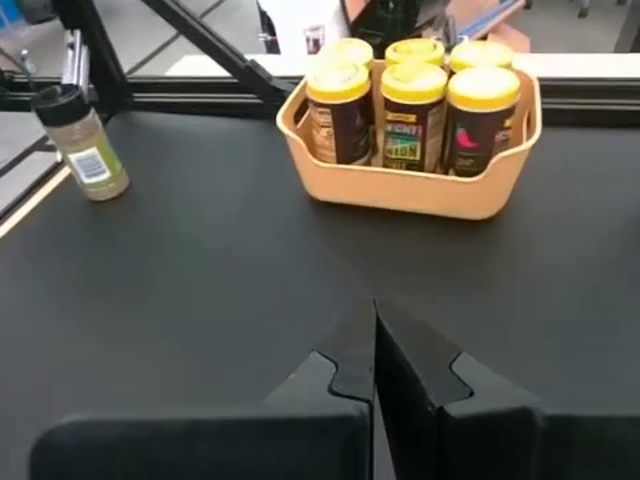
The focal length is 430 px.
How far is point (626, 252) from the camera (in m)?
0.322
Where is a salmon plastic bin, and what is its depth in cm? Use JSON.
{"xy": [363, 186], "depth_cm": 35.2}
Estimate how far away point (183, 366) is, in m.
0.289
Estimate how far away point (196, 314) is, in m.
0.320
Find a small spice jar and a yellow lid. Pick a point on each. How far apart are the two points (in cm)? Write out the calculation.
Small spice jar: pixel (414, 80), depth: about 31.2 cm
Yellow lid: pixel (482, 87), depth: about 29.9 cm
Gap in the image plane: about 4.6 cm
Depth gap = 31.2 - 29.9 = 1.3 cm
Distance = sqrt(gap in the image plane^2 + depth gap^2) = sqrt(4.6^2 + 1.3^2) = 4.8 cm
